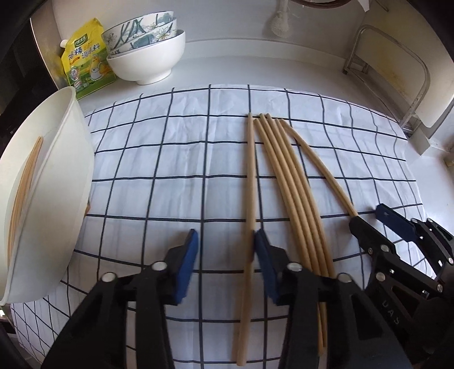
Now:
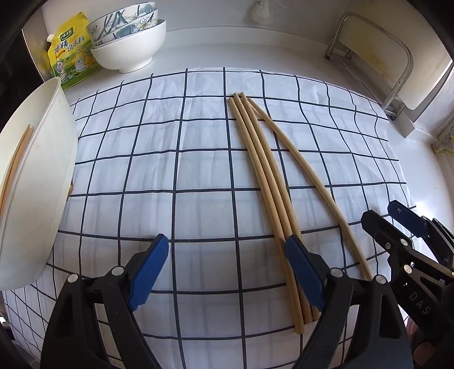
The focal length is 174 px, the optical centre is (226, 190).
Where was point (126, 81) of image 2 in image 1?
[146, 94]
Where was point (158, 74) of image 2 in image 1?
[179, 89]
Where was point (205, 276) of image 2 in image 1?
[233, 305]
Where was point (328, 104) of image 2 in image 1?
[351, 126]
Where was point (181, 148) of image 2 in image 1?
[207, 174]
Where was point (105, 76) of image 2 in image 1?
[122, 87]
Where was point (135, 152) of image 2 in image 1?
[158, 174]
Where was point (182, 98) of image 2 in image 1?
[205, 117]
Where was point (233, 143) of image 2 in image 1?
[261, 169]
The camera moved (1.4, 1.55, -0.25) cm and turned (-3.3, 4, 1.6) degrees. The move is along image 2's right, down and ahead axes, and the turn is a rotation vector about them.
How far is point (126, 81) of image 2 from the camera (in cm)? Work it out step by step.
Match in image 1: (146, 94)
Lens distortion: too large to triangulate
Depth by eye ~ 17.6 cm
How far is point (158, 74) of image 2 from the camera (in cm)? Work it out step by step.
Match in image 1: (179, 89)
Lens distortion: too large to triangulate
Depth by eye ~ 17.6 cm
